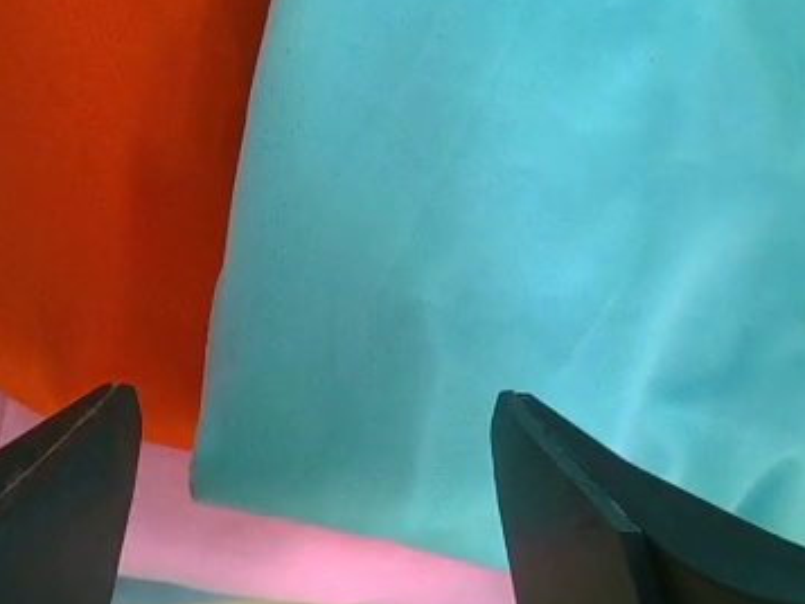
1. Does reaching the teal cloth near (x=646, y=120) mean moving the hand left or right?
Right, as far as I can tell.
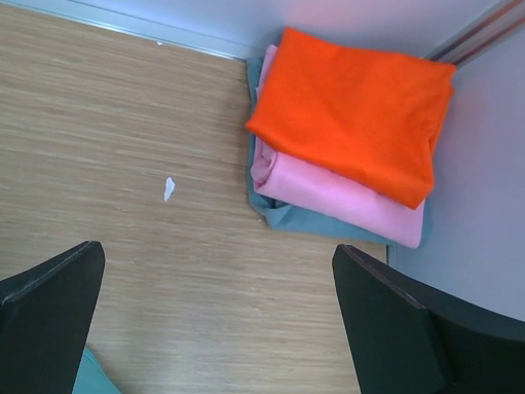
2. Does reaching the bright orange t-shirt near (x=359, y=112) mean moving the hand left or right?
Right, as far as I can tell.
